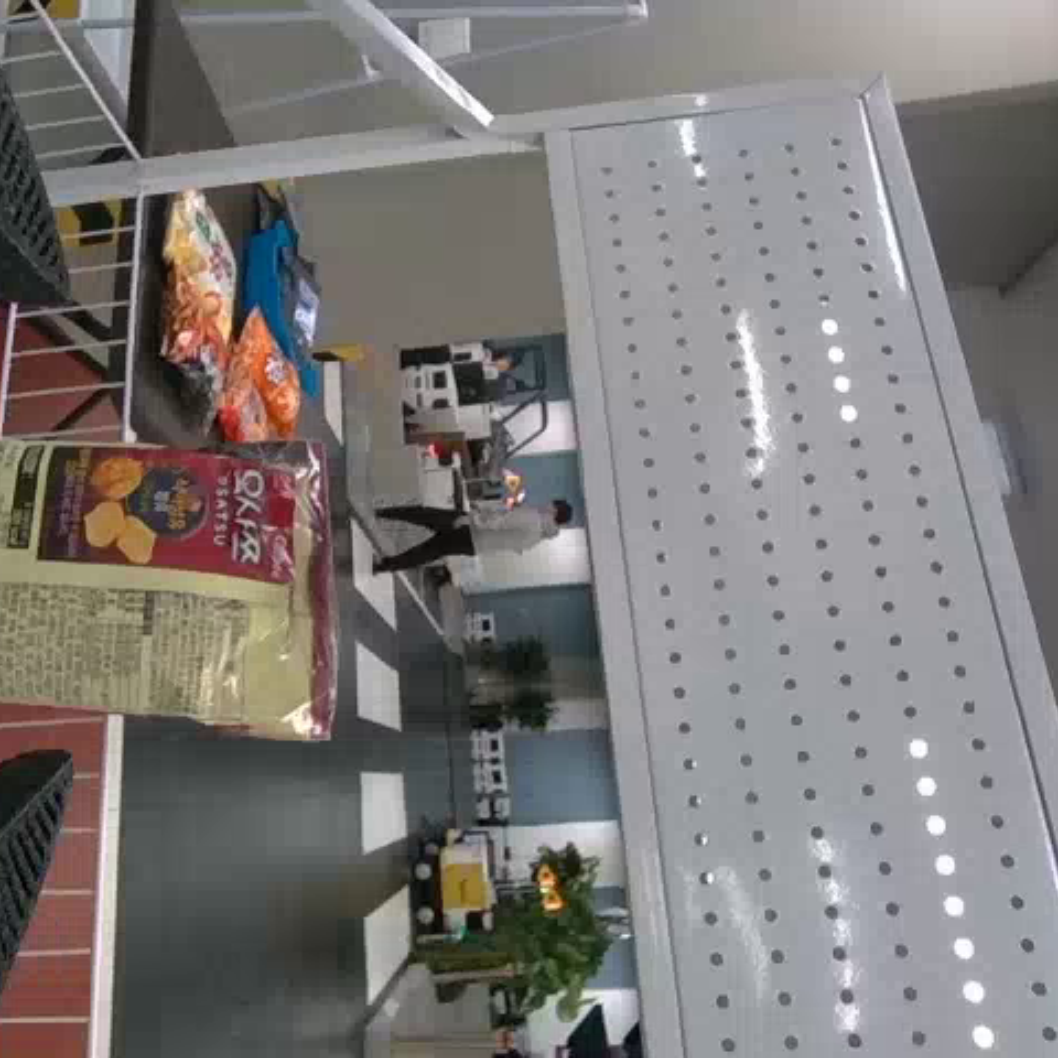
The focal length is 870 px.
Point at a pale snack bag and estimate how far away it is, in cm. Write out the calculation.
Pixel: (150, 583)
Edges: (68, 705), (69, 445)
Size in pixels = √((69 − 68)² + (705 − 445)²) = 260 px
Actual size ≈ 12.0 cm
Distance from the camera = focal length × actual size / size in pixels = 870 × 12.0 / 260 = 40.2 cm
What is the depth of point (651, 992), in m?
0.360
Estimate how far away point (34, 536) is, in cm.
38.4
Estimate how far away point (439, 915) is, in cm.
655.9
